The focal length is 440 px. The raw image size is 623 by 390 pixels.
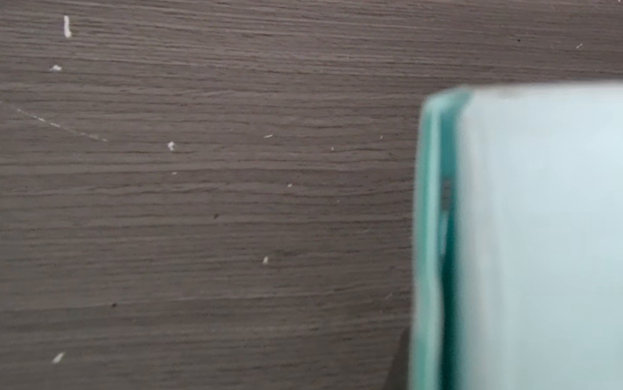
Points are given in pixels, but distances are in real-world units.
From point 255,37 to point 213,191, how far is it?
67mm

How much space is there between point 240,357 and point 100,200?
77 millimetres

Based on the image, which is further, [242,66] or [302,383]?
[242,66]

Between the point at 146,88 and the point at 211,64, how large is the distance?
27mm

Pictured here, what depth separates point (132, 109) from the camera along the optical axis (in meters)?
0.205

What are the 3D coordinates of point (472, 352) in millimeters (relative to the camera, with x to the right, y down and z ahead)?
(28, 26, 79)

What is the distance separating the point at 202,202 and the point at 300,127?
4.6 centimetres

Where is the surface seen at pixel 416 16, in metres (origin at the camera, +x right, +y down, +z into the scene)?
(0.050, -0.082, 0.204)

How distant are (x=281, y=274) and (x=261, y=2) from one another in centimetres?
11.5

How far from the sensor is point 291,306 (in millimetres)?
186

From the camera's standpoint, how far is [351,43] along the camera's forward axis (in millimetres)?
204

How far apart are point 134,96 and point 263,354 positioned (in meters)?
0.110

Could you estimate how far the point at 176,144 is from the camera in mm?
201

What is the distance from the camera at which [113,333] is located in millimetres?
190

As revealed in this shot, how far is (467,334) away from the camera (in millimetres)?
81

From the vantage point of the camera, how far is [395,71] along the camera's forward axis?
20.0 centimetres

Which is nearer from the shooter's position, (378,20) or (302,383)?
(302,383)

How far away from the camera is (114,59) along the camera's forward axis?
8.26 inches

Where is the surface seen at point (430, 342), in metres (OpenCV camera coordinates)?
(0.023, 0.026, 0.089)

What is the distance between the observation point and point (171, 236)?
0.194 metres
